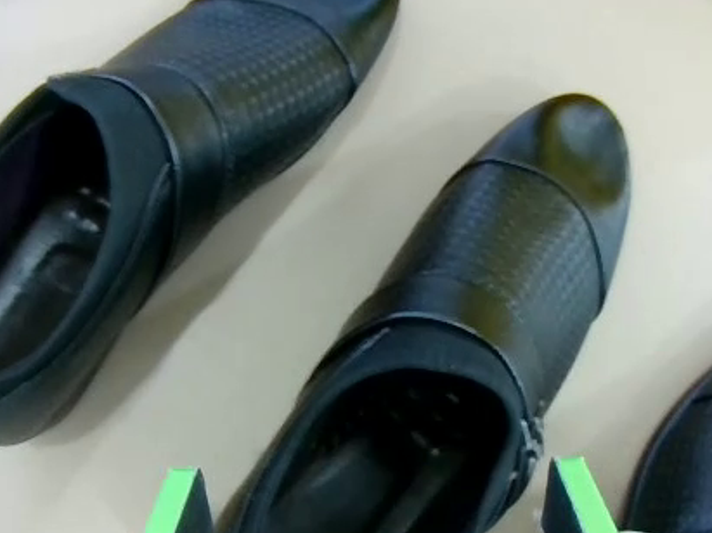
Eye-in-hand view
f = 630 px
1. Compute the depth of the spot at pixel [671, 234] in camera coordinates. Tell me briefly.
The z-distance from the camera to the spot at pixel [671, 234] is 29.1 cm.
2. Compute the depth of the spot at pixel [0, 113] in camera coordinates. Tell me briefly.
The z-distance from the camera to the spot at pixel [0, 113] is 26.0 cm.
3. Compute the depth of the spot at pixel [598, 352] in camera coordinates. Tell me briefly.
The z-distance from the camera to the spot at pixel [598, 352] is 27.4 cm.
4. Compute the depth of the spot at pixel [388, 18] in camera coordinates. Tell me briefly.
The z-distance from the camera to the spot at pixel [388, 18] is 27.1 cm.
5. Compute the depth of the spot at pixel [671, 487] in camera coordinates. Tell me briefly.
The z-distance from the camera to the spot at pixel [671, 487] is 24.1 cm.
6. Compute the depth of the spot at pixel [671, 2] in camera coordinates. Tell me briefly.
The z-distance from the camera to the spot at pixel [671, 2] is 32.2 cm.
